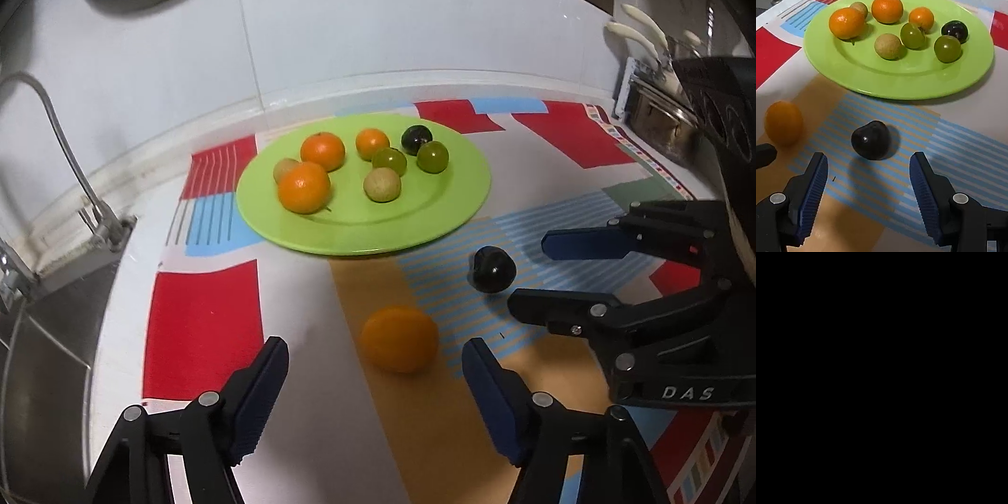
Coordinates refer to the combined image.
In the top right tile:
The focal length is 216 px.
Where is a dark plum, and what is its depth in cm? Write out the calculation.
Location: (871, 139)
Edges: (855, 151), (890, 133)
Span in pixels = √((890 - 855)² + (151 - 133)²) = 39 px
Actual span ≈ 2.7 cm
Distance from the camera = focal length × actual span / span in pixels = 216 × 2.7 / 39 = 15.0 cm
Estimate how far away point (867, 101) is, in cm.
18.7
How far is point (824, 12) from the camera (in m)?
0.262
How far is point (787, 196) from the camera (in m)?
0.077
